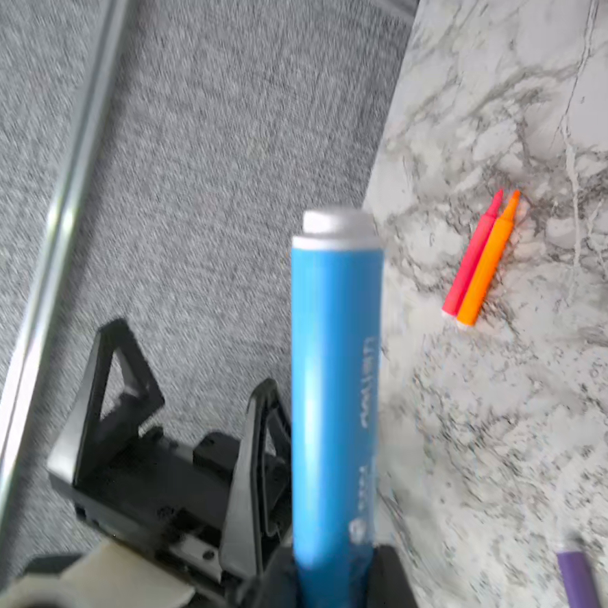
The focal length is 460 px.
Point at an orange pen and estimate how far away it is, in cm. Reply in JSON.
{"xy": [488, 262], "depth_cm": 41.8}
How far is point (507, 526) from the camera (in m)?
0.349
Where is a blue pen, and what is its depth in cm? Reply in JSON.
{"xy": [332, 382], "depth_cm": 7.1}
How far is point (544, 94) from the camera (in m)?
0.421
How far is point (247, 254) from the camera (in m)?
0.727
